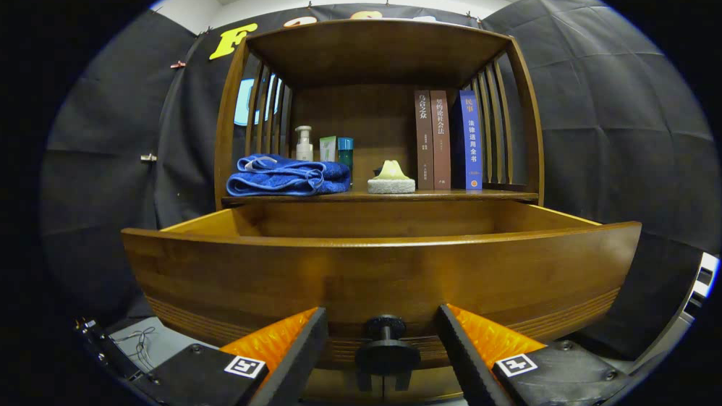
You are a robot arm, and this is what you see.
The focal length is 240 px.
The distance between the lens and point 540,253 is 4.9 inches.
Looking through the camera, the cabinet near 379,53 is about 17.5 inches away.
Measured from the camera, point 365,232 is 15.2 inches away.
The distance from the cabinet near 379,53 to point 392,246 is 21.0 inches.
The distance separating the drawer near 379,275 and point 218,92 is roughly 52.6 inches.
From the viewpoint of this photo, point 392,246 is 5.1 inches away.
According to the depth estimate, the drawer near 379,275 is 5.2 inches from the camera.
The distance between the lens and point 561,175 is 25.1 inches.
